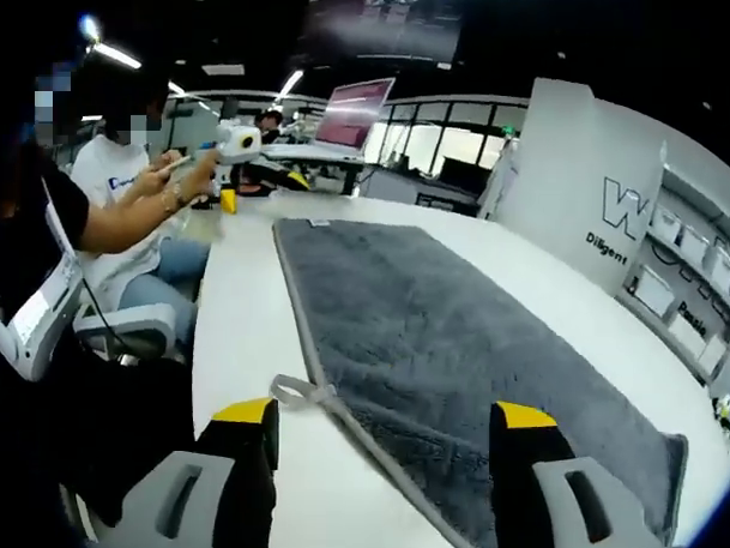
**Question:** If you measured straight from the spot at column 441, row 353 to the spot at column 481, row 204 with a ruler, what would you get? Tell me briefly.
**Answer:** Just about 108.0 inches.

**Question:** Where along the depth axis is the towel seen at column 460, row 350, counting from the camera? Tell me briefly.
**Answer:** Looks like 8.7 inches.

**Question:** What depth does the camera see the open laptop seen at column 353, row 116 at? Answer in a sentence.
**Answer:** The open laptop seen at column 353, row 116 sits about 25.5 inches away.

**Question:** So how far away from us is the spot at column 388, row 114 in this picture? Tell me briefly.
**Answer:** 212.7 inches from the camera.

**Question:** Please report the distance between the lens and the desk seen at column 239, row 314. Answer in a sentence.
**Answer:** The camera is 8.3 inches from the desk seen at column 239, row 314.

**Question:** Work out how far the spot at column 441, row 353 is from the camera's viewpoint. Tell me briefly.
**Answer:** Around 8.4 inches.

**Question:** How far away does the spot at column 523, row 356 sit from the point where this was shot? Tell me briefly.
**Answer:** 9.0 inches from the camera.

